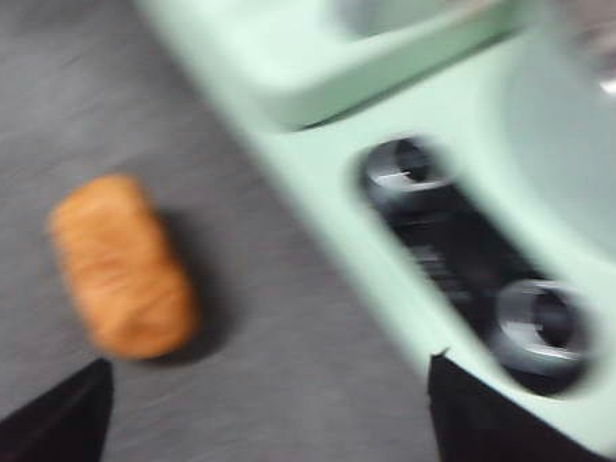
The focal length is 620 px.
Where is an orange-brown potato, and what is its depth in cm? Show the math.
Location: (125, 279)
Edge pixels: (79, 187), (161, 355)
Size in pixels = sqrt((161 - 79)**2 + (355 - 187)**2) = 187 px
Physical size ~ 9.4 cm
Depth = focal length * physical size / size in pixels = 620 * 9.4 / 187 = 31.2 cm
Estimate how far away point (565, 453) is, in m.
0.08
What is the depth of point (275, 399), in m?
0.30
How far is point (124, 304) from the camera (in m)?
0.28
